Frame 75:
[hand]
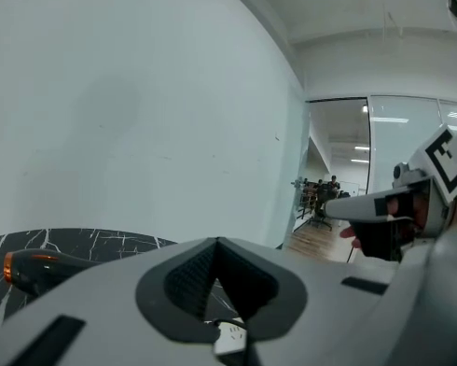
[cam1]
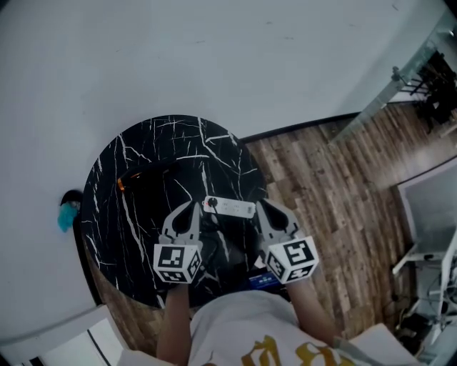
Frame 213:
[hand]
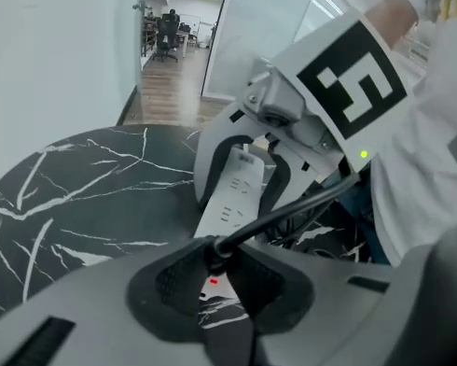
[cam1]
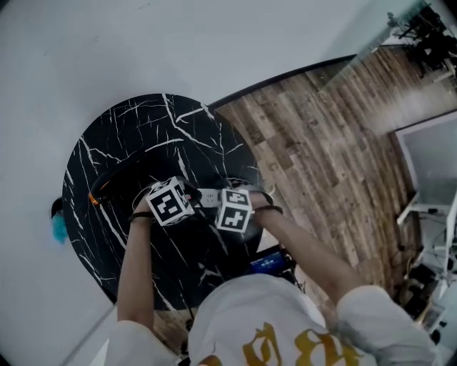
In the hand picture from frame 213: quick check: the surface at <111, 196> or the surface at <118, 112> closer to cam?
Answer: the surface at <111, 196>
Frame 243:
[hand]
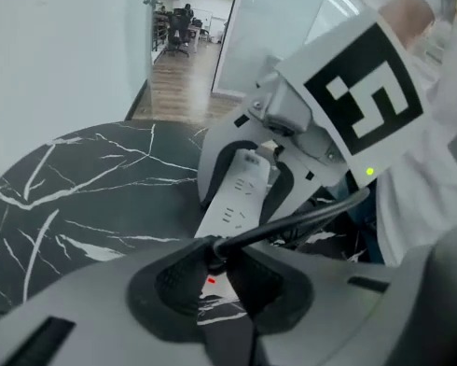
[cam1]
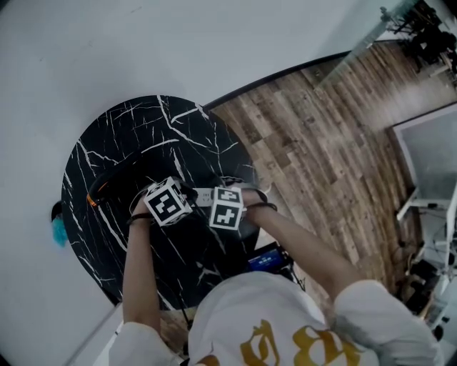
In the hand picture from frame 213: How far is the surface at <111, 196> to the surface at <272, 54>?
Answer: 229.0 cm
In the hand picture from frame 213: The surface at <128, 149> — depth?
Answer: 17.1 cm
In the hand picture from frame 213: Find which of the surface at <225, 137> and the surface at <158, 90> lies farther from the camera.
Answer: the surface at <158, 90>
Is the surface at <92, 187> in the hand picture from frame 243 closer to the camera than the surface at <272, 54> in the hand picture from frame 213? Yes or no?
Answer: yes
